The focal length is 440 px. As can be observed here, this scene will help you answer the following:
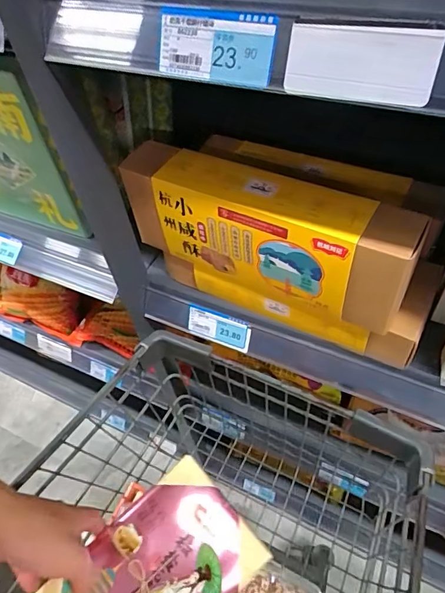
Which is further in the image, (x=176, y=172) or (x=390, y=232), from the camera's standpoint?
(x=176, y=172)

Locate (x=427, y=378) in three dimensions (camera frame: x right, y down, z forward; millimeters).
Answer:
(209, 84, 446)

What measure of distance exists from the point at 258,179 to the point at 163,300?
0.214m

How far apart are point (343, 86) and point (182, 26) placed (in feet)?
0.359

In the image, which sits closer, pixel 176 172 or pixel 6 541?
pixel 6 541

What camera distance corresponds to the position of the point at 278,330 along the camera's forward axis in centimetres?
50.5

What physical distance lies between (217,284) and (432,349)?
255 millimetres

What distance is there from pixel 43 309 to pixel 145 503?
0.564 metres

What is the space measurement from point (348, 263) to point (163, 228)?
0.209 metres

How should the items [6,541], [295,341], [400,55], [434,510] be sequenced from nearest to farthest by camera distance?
[400,55] < [6,541] < [295,341] < [434,510]

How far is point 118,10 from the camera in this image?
29.7 centimetres

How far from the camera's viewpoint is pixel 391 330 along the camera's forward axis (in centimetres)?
42.0

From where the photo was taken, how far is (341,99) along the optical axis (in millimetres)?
246

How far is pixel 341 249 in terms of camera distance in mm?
360

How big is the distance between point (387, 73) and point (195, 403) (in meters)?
0.567

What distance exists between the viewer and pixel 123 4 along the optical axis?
0.960 ft

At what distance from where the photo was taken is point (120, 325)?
0.852 metres

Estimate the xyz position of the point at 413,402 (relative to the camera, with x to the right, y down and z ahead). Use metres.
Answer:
(0.204, 0.113, 0.466)

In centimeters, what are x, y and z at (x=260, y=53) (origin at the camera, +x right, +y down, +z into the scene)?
(2.2, -14.3, 25.8)

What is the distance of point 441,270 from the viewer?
1.565 ft

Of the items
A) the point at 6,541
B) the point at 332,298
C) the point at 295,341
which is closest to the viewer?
the point at 6,541

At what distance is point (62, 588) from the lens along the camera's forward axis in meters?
0.420

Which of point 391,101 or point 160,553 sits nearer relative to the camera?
point 391,101
